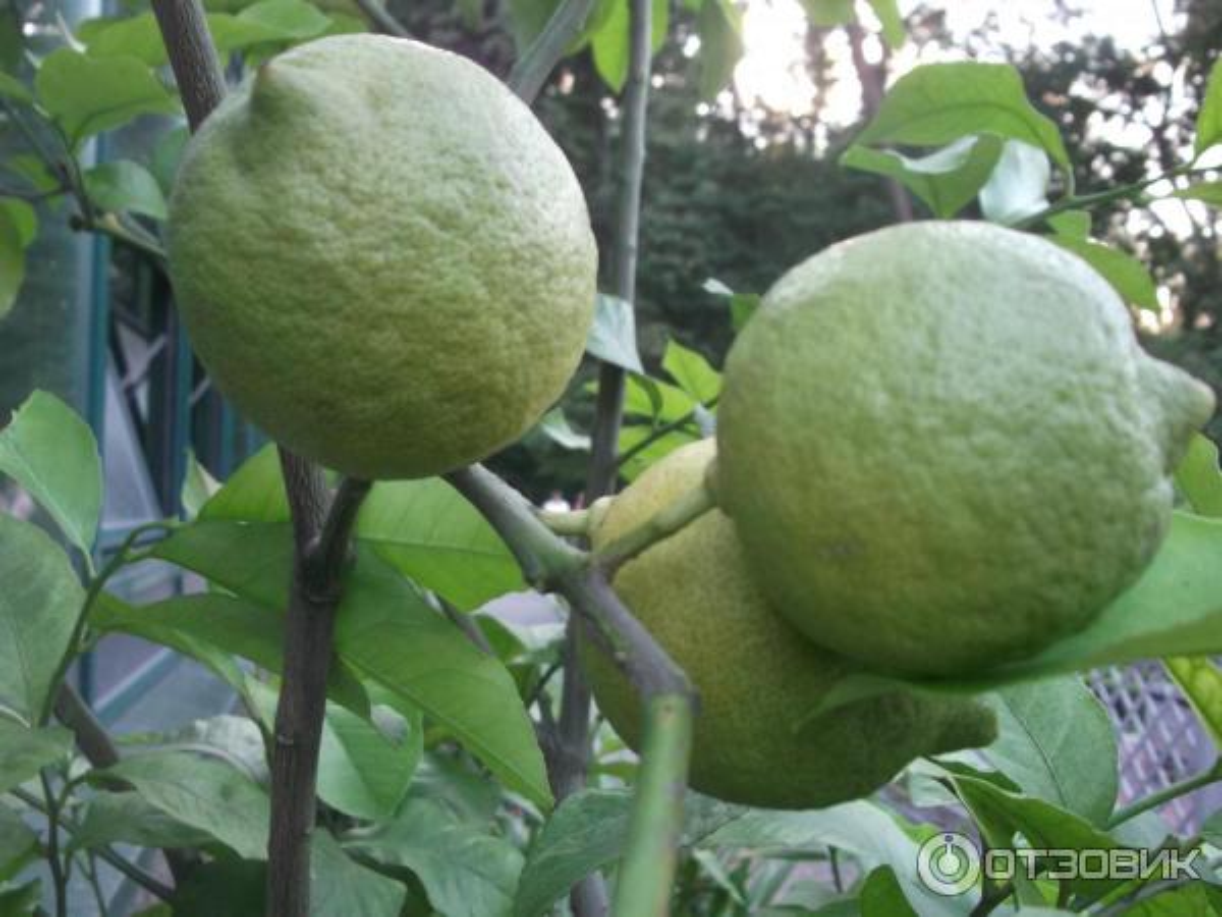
<question>What distance separates the spot at pixel (245, 498) from the lemon stem @ (656, 528) in cm? A rough figure will do. Write numbers in words.</question>
<answer>seventeen centimetres</answer>
<question>Tell me how much more distant the bright green leaf @ (438, 673) is than the green lemon @ (950, 447). Measure in cm. A rough figure will do. Write numbers in words.</question>
<answer>twelve centimetres</answer>
<question>Do you think the green leaf @ (387, 528) or the lemon stem @ (656, 528) is closer to the camera?</question>
<answer>the lemon stem</answer>
<question>Does the spot at pixel (39, 657) or the spot at pixel (412, 512) sit farther from the camera?</question>
<answer>the spot at pixel (39, 657)</answer>
<question>How far is the green lemon @ (950, 447) away from the thin twig @ (1168, 795) in cm? A rough figure will do. Write numbers in words.</question>
<answer>nineteen centimetres</answer>
